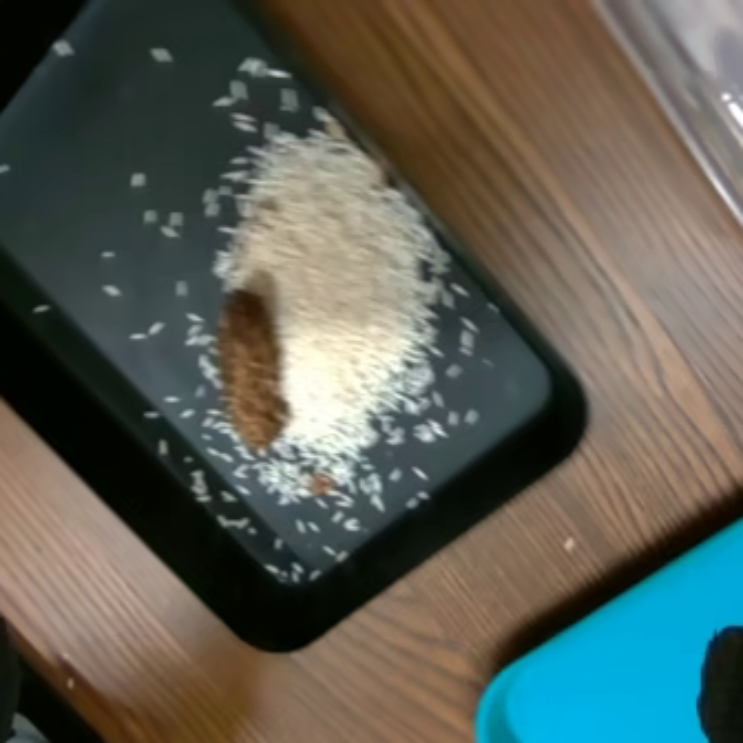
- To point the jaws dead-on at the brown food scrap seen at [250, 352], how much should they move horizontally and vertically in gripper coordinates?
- Left by 46 millimeters, then down by 40 millimeters.
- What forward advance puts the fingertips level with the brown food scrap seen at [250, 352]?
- 204 millimeters.
